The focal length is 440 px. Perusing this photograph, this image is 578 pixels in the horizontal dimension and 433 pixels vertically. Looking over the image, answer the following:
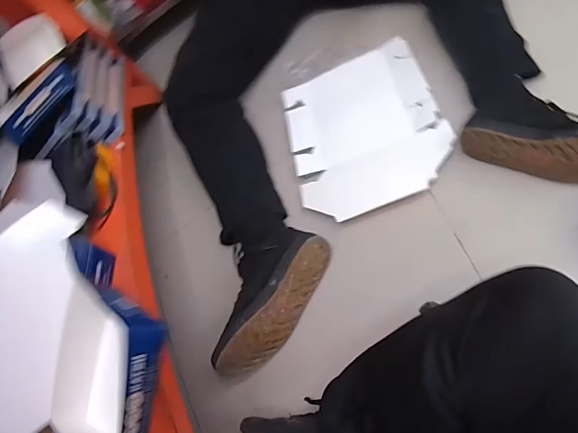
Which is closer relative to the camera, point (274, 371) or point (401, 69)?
point (274, 371)

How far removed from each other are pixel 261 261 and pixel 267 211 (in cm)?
14.0

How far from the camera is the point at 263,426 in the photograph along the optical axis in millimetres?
617

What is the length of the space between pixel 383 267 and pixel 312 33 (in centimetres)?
61.3

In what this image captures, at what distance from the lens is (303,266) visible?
704mm

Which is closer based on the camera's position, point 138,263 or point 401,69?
point 138,263

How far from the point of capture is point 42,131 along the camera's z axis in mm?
782

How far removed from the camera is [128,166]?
2.756 ft

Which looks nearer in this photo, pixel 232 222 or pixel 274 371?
pixel 274 371

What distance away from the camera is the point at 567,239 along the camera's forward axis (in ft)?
1.828

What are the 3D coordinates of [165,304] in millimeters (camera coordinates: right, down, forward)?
(-277, 181, 911)

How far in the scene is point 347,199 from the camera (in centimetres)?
75.0

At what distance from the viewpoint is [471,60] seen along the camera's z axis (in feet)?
2.304

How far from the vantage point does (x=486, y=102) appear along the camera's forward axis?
665 mm

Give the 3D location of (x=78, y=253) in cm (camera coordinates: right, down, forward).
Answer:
(-37.4, 5.5, 69.2)

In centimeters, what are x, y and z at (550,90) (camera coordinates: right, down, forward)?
(95.8, -50.6, 138.7)

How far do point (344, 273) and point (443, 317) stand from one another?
317 mm

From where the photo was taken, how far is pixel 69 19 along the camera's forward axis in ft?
2.797

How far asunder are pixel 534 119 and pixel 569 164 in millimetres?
92

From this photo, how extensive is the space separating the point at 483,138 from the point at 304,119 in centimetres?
38.4

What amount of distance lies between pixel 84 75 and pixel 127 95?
153 mm
